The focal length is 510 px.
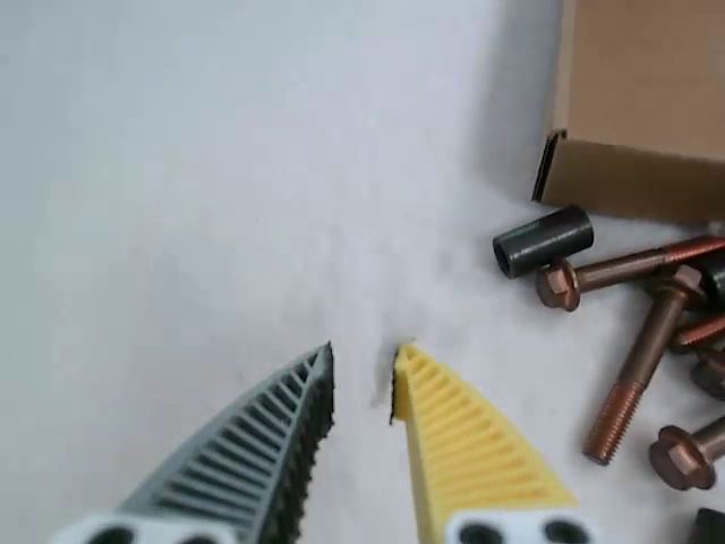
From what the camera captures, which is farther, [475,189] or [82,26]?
[82,26]

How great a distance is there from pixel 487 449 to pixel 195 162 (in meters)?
0.238

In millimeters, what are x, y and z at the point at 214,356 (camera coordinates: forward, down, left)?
(221, 35, 64)

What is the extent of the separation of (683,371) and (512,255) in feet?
0.232

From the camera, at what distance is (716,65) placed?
0.236 metres

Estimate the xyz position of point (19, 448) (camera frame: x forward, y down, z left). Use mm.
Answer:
(220, 74, 148)

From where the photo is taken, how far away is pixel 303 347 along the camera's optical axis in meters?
0.214

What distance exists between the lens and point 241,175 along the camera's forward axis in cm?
26.9

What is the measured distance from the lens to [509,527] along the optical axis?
0.248 ft

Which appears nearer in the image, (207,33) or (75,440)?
(75,440)

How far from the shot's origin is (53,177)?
300mm

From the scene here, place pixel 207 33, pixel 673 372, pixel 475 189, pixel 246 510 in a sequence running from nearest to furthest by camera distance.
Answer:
pixel 246 510 < pixel 673 372 < pixel 475 189 < pixel 207 33

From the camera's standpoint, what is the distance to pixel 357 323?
214 mm

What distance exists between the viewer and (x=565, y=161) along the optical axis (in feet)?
0.650

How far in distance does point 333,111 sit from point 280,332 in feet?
0.419

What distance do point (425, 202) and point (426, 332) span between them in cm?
6.4

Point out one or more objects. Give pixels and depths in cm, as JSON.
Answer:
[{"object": "cardboard box", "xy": [645, 103], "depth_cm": 23.5}, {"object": "sleeve", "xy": [543, 241], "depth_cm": 20.0}, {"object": "bolts", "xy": [638, 363], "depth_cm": 18.0}]

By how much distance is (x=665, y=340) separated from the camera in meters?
0.181
